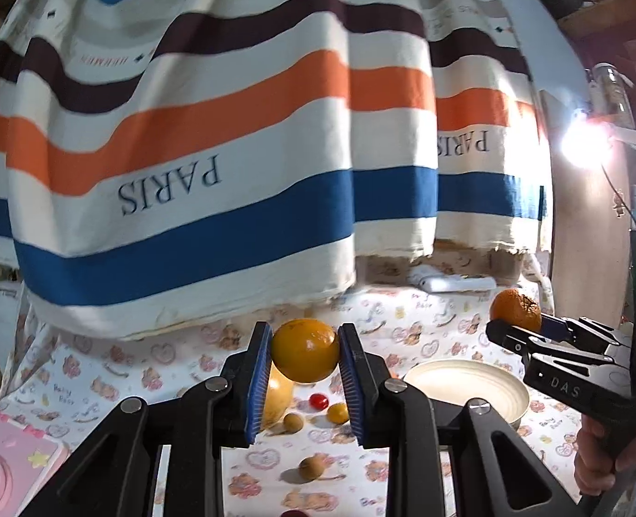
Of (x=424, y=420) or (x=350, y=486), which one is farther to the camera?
(x=350, y=486)

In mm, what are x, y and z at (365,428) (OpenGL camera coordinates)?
(13, -45, -65)

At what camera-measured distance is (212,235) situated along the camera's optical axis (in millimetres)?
281

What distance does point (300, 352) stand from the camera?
4.19 inches

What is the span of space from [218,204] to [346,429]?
0.970 feet

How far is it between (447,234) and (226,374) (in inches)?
17.87

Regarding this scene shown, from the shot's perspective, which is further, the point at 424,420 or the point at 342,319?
the point at 342,319

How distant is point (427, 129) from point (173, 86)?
314 millimetres

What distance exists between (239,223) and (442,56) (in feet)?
1.526

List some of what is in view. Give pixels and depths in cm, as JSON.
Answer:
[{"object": "plate", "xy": [466, 386], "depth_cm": 36.7}, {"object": "smooth yellow-orange fruit", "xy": [306, 349], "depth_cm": 10.7}]

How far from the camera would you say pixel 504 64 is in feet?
1.081

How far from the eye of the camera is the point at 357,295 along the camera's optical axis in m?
0.383

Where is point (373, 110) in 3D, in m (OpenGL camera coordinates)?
(0.071, 0.185, -0.320)

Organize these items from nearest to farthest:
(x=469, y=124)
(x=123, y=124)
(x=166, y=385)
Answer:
(x=123, y=124) → (x=166, y=385) → (x=469, y=124)

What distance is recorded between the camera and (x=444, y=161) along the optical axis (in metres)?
0.434

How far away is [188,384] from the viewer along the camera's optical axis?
0.328 metres

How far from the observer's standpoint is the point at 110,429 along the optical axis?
0.158 ft

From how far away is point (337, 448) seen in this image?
0.855 feet
